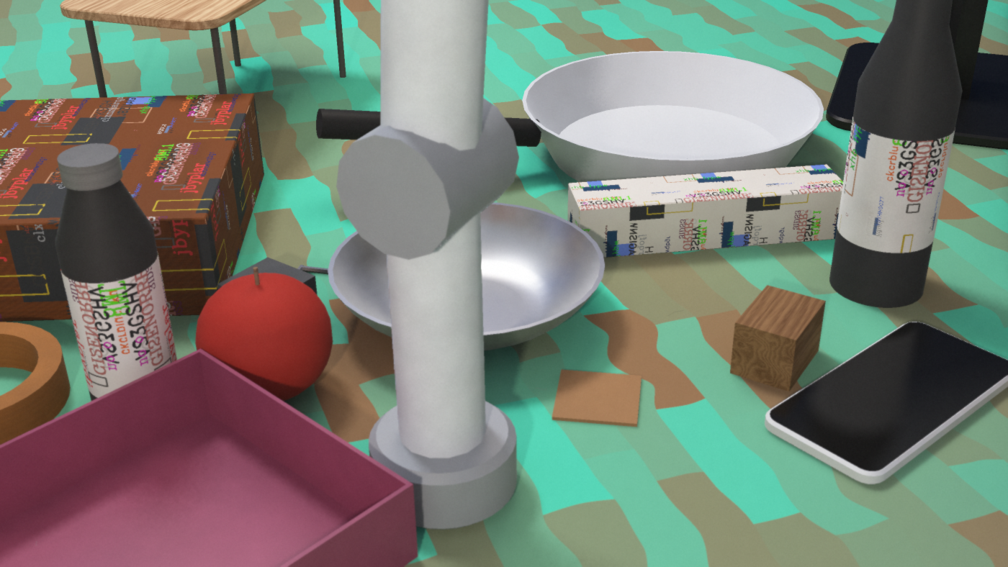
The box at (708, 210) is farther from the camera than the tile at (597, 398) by 5.5 inches.
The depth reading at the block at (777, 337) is 25.9 inches.
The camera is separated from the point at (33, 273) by 28.7 inches.
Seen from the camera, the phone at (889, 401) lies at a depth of 25.4 inches.
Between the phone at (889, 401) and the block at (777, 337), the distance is 2.7 inches.
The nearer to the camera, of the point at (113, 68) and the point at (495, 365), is the point at (495, 365).
